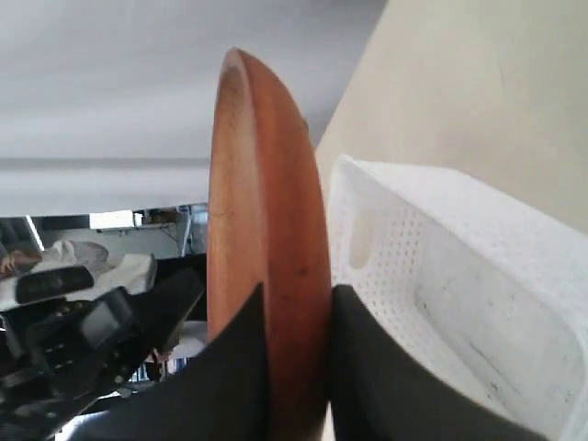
distant one of the spot at (488, 160), the spot at (72, 157) = the spot at (72, 157)
the spot at (467, 264)/the spot at (291, 72) closer to camera = the spot at (467, 264)
the spot at (47, 74) depth = 28 inches
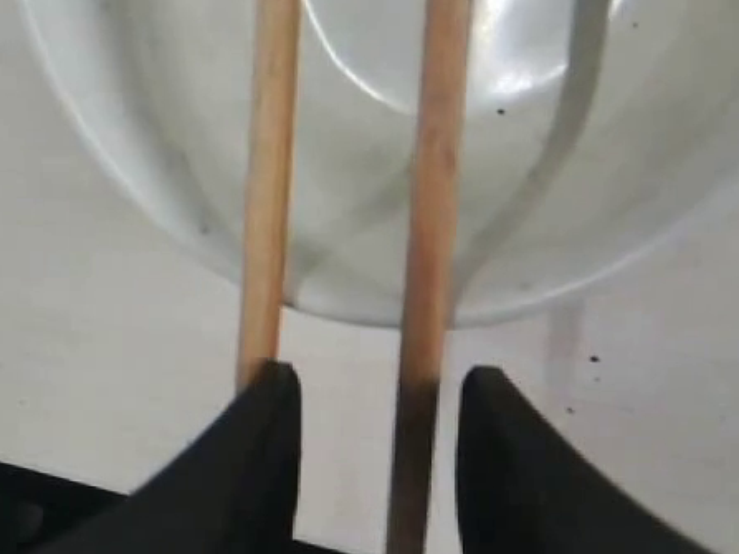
distant one of the spot at (247, 225), the spot at (632, 539) = the spot at (247, 225)
the spot at (52, 156)/the spot at (604, 17) closer to camera = the spot at (604, 17)
the spot at (561, 4) depth = 6 inches
